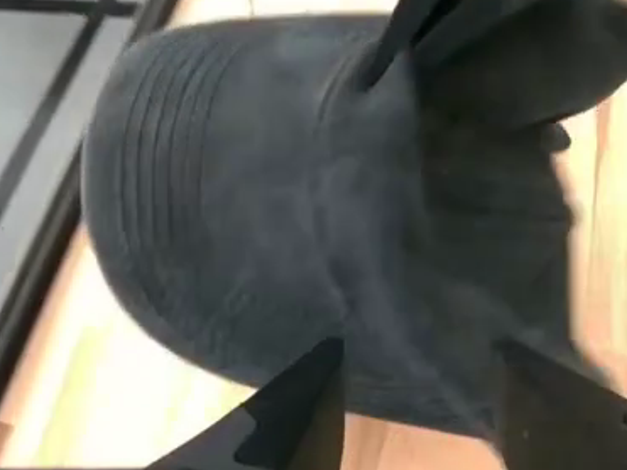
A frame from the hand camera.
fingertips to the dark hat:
6.6 centimeters
